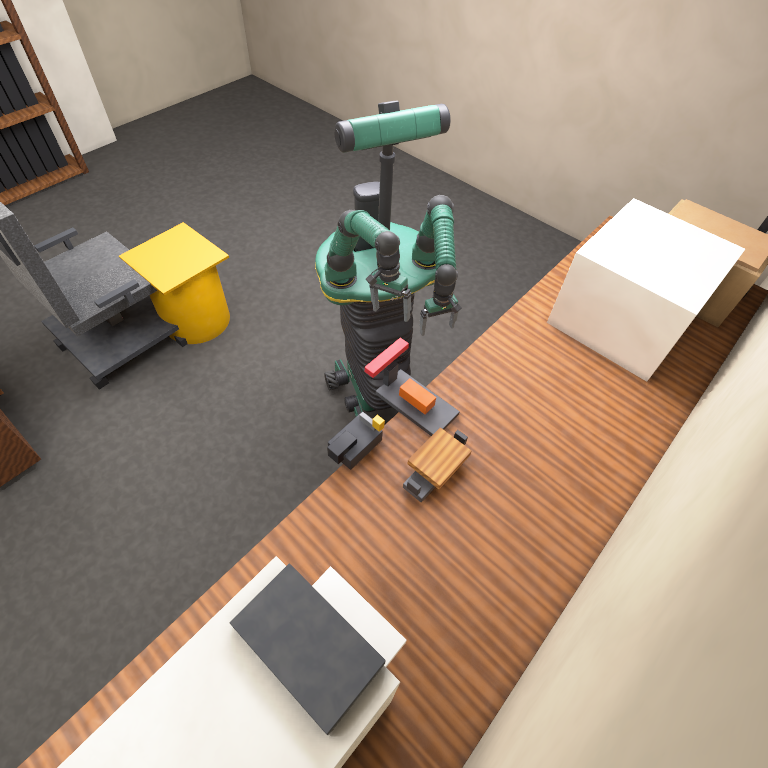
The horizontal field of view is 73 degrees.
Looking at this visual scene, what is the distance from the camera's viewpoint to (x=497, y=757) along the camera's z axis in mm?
1134

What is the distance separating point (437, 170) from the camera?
4.787 m

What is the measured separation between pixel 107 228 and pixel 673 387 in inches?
162.12

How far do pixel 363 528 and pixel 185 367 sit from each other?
2.014 m

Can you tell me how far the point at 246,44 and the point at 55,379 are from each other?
4.331 m

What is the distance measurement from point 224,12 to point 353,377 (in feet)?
14.926

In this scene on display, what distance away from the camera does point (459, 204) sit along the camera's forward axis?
448.5 centimetres

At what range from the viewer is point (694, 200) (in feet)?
11.428

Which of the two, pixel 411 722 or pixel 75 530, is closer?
pixel 411 722

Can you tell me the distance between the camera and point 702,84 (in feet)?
10.097

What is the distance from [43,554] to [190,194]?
307.5 centimetres

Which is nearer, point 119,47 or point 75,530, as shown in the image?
point 75,530

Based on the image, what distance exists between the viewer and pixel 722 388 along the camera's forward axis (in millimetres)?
1822

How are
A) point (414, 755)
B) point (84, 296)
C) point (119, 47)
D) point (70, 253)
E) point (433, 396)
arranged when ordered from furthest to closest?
1. point (119, 47)
2. point (70, 253)
3. point (84, 296)
4. point (433, 396)
5. point (414, 755)

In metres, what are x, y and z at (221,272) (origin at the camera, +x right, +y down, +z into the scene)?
(-1.211, -0.831, 3.863)

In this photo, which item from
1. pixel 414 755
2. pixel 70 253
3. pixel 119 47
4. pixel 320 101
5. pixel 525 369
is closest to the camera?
pixel 414 755

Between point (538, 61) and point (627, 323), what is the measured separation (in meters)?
2.491

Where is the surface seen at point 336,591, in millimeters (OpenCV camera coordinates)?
(-138, 603, 1508)

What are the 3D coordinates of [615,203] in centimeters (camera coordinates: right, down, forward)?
(172.5, -134.5, 386.2)

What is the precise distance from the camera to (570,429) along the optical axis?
2.108 m

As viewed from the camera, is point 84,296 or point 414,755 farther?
point 84,296

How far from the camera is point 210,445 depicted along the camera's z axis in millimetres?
2996

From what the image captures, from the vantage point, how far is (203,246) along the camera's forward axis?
3181mm
